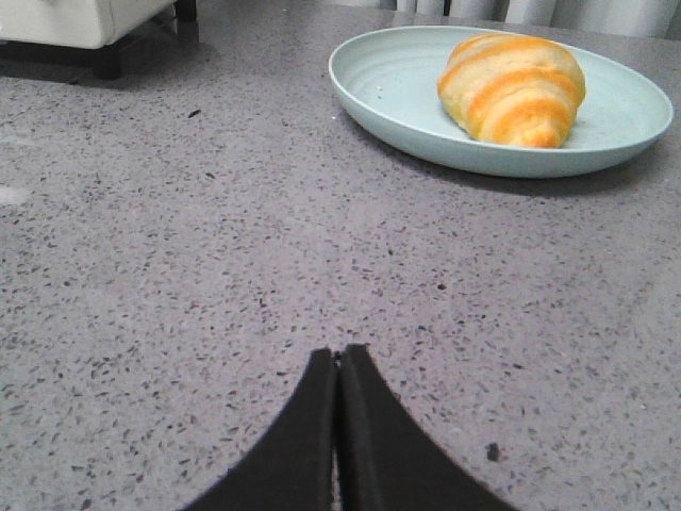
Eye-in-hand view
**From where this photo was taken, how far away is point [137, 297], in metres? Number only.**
0.194

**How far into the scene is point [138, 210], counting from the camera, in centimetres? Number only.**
23.7

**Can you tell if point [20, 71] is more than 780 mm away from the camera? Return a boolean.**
False

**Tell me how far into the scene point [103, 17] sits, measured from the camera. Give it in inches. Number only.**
12.2

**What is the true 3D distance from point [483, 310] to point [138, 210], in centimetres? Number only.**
15.7

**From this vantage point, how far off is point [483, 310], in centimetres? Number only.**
20.2

